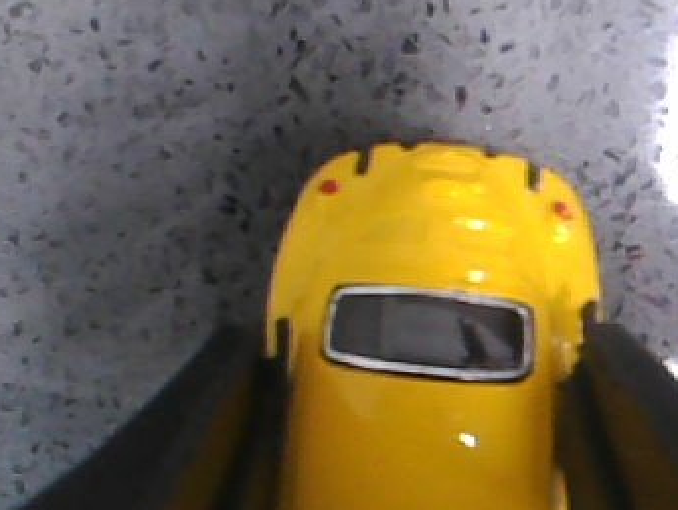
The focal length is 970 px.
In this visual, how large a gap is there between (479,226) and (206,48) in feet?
0.193

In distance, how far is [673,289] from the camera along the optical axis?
0.485ft

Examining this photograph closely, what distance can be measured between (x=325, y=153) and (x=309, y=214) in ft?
0.085

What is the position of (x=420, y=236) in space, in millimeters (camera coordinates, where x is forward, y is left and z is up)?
(118, -10, 2)

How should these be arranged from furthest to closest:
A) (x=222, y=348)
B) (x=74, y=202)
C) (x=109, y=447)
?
1. (x=74, y=202)
2. (x=222, y=348)
3. (x=109, y=447)

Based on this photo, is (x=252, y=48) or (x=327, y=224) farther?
(x=252, y=48)

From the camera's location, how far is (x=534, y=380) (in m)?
0.116

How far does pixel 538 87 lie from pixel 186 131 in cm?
5.6

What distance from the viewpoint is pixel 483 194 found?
12.2cm

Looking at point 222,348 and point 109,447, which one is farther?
point 222,348

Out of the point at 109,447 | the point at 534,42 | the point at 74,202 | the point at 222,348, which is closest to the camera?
the point at 109,447

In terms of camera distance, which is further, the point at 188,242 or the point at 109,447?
the point at 188,242

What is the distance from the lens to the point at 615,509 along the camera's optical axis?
0.326 feet

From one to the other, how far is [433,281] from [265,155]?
0.162ft

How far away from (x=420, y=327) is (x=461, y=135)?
1.73 inches

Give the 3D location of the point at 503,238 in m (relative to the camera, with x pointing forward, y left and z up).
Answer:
(0.119, -0.020, 0.002)

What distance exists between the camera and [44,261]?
0.166m

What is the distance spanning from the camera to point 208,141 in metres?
0.156

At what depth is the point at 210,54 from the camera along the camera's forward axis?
0.502 feet

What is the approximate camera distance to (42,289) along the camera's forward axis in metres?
0.167

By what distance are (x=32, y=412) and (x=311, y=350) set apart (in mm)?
74

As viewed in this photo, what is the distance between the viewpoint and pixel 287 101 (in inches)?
6.00

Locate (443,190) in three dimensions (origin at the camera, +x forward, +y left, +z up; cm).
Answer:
(12.1, -1.3, 0.8)
